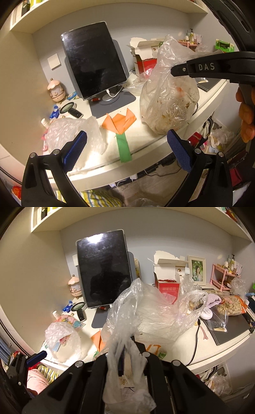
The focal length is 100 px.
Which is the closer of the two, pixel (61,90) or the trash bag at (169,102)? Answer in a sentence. Pixel (61,90) and the trash bag at (169,102) differ in depth, and the closer of them is the trash bag at (169,102).
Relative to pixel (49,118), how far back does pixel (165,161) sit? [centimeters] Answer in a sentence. The depth gap between pixel (49,118) and the farther pixel (165,161) is 21.0 cm.
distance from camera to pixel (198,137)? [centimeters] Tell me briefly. Pixel (198,137) has a depth from the camera of 67.7 cm.
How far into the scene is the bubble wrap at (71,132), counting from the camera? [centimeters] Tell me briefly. The depth of the bubble wrap at (71,132) is 19.8 cm.
